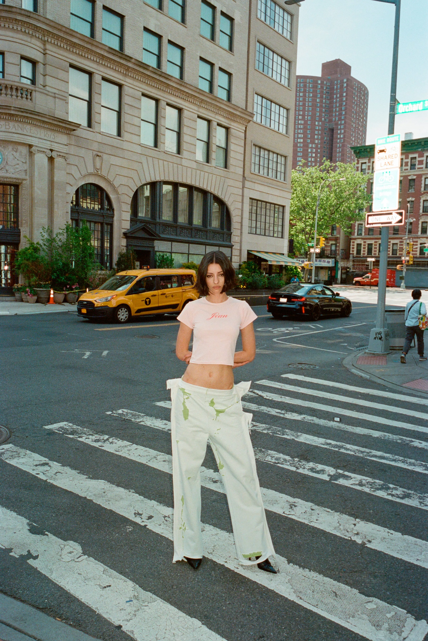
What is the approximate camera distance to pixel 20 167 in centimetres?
2445

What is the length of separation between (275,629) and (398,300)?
42530 mm

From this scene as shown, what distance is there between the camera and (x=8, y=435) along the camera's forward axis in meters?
6.08

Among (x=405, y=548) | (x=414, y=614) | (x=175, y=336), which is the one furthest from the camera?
(x=175, y=336)

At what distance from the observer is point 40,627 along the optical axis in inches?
113

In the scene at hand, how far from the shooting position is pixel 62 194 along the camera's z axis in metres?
26.2

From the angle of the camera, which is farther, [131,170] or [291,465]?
[131,170]

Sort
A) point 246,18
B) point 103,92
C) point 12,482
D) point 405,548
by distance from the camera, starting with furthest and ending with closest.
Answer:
point 246,18, point 103,92, point 12,482, point 405,548

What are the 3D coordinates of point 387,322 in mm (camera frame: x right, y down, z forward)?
(4831, 65, 14242)

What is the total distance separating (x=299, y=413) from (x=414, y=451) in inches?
74.7

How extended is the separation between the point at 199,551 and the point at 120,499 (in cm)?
122

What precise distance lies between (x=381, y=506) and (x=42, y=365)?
7587 mm

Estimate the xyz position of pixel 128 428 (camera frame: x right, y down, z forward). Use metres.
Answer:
(-1.10, 1.39, 6.59)

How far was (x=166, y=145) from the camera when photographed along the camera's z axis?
32.7 m

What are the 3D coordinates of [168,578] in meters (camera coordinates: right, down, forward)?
(-0.30, 1.71, 3.39)

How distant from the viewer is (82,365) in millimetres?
10508

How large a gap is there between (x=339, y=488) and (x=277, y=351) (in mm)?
8579

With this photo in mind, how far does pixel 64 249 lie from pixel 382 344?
1674 cm

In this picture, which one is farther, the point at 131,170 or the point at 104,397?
the point at 131,170

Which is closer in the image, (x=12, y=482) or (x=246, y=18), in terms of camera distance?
(x=12, y=482)

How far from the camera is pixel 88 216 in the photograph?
2816cm

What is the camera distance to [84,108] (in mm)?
27719

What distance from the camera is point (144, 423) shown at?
684 centimetres
